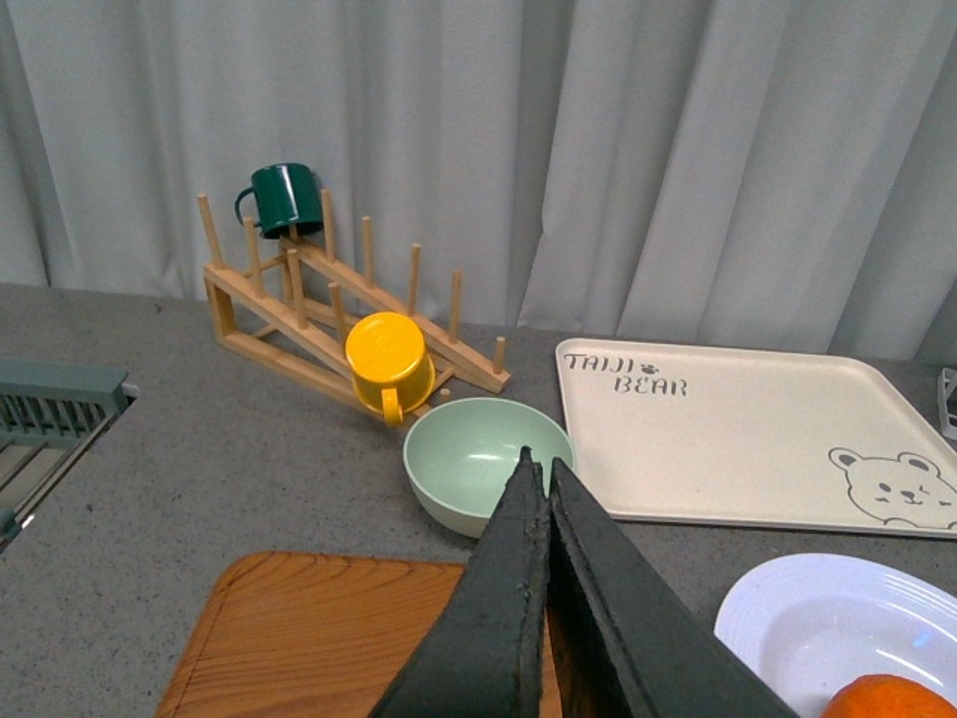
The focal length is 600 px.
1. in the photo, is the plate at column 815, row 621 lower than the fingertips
yes
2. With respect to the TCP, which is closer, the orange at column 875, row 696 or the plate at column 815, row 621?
the orange
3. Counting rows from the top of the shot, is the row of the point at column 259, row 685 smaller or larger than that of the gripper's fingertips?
larger
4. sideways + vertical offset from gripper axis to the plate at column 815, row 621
8.7 inches right; 11.3 inches down
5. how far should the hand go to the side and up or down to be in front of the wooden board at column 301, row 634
4.8 inches left; 10.6 inches down
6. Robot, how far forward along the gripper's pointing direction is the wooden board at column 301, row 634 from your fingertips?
6.5 inches
